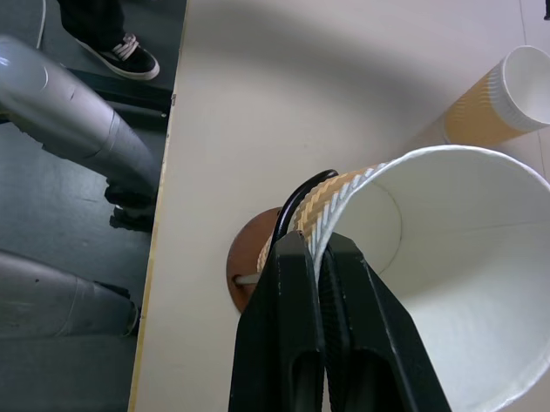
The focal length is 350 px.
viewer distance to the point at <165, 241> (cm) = 26.8
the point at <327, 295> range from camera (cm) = 7.0
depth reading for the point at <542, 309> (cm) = 9.3
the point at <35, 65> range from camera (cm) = 36.1
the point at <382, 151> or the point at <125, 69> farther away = point at <125, 69>
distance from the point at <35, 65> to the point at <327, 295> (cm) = 43.0
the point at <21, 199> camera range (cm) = 89.4
